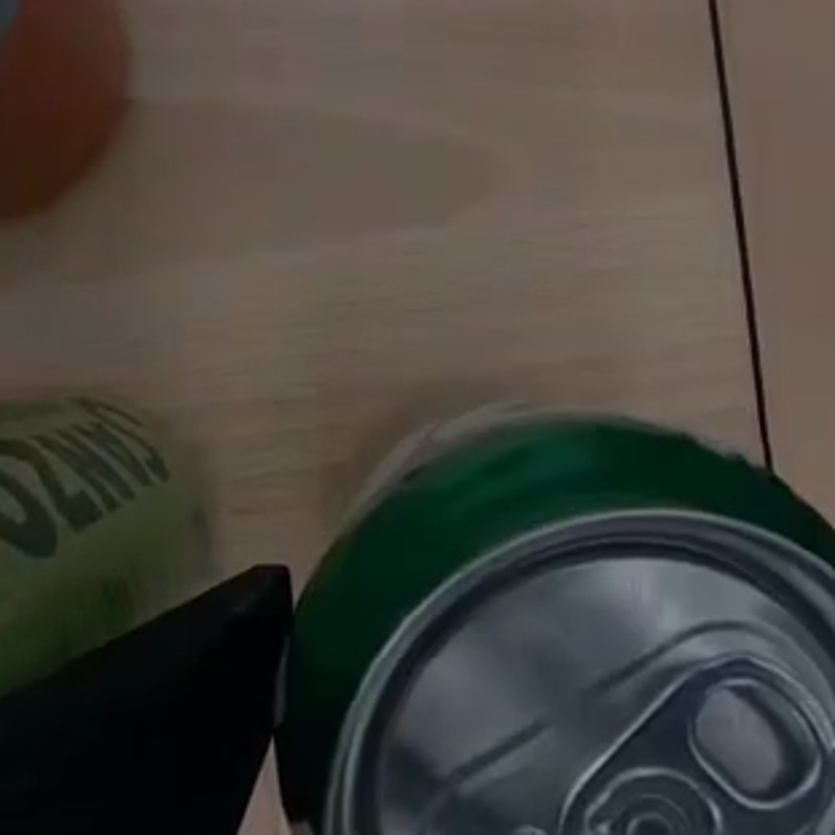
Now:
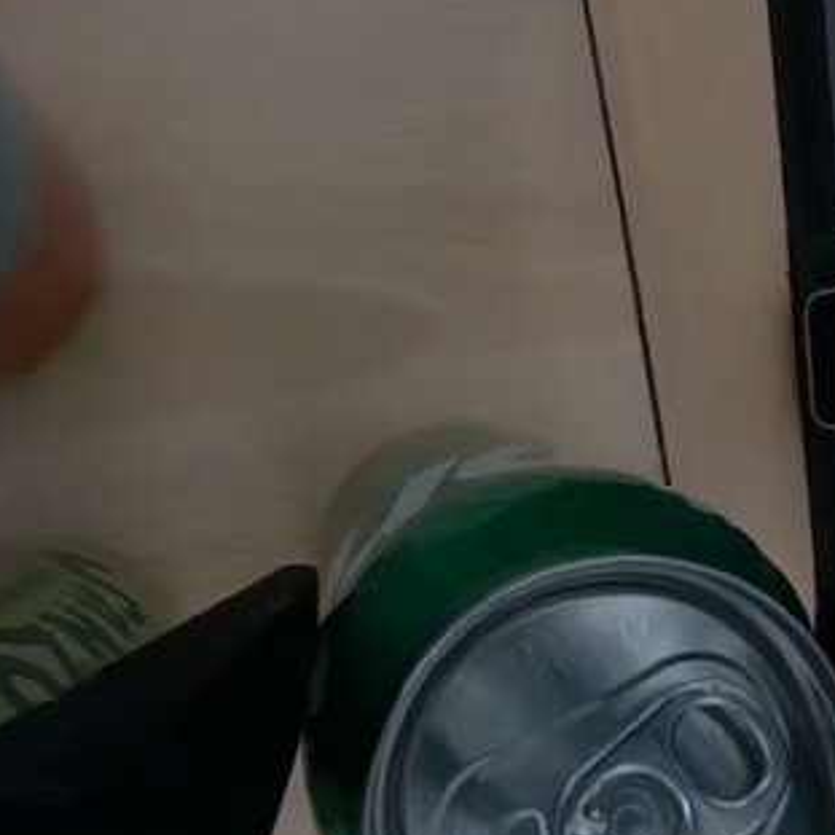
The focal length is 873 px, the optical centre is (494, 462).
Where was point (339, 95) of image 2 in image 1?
out of view
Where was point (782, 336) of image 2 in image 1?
out of view
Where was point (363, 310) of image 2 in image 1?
[419, 151]
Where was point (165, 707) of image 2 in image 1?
on the gripper
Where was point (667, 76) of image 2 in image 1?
out of view
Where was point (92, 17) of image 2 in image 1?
out of view
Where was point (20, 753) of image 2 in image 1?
on the gripper
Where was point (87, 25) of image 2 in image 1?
out of view
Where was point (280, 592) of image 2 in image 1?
on the gripper
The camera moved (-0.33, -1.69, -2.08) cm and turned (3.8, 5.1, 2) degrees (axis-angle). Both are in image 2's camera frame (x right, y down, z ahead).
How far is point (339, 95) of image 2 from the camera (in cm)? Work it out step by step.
Match in image 1: out of view, so can't triangulate
Depth ≈ 20.3 cm
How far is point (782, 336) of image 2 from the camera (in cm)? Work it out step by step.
Match in image 1: out of view, so can't triangulate
Depth ≈ 27.9 cm
